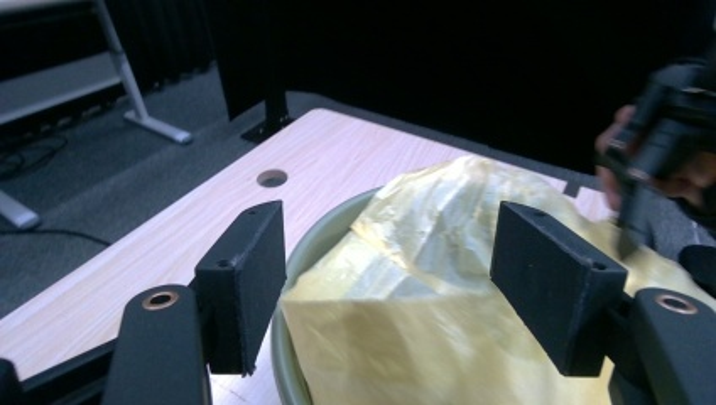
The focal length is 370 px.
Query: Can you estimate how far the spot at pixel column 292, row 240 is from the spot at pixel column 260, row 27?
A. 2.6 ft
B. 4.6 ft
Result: B
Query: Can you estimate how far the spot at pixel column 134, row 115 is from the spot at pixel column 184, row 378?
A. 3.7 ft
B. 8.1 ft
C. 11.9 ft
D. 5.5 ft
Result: B
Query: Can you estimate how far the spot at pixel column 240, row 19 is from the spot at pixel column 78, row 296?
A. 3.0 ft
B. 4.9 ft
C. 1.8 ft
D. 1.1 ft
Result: B
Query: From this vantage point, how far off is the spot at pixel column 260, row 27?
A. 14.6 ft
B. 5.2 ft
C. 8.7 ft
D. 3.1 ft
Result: B
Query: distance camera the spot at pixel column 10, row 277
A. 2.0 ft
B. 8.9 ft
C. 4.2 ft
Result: C
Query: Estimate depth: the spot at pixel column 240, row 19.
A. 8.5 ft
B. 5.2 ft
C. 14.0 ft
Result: B
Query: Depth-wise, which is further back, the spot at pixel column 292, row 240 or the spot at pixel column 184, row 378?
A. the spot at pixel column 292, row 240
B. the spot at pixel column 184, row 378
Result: A
